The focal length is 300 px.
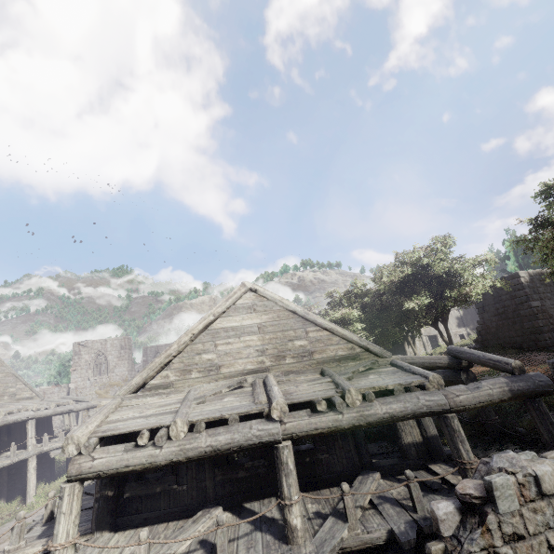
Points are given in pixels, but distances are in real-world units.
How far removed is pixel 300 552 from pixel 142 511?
4.55 metres

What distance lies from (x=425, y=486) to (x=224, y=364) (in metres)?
6.28

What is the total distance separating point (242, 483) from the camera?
822 centimetres

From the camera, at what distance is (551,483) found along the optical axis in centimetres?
487

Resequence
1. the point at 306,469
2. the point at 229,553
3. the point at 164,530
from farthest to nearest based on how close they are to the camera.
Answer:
the point at 306,469
the point at 164,530
the point at 229,553

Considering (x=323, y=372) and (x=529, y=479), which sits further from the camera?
(x=323, y=372)

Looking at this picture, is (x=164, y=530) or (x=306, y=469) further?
(x=306, y=469)

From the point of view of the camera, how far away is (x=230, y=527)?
7033 mm

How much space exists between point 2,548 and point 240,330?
13488mm

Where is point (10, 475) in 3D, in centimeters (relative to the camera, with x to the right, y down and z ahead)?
(-1708, 1278, 1916)

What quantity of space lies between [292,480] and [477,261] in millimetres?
18198

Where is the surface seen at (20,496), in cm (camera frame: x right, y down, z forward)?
(-1658, 1430, 1938)

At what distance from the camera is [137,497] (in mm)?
7969

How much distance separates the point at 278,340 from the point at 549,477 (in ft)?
21.8

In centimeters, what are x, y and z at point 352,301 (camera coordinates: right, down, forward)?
(562, 190, 2235)

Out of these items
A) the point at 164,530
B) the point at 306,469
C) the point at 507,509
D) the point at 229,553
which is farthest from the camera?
the point at 306,469

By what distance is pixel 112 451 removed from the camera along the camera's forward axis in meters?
6.49

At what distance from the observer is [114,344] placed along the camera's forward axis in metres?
35.9

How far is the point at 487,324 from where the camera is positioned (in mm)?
23280

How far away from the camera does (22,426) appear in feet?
68.4

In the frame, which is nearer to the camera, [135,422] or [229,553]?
[229,553]

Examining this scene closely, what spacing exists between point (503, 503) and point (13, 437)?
26899mm

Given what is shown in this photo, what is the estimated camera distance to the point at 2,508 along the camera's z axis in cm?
1720
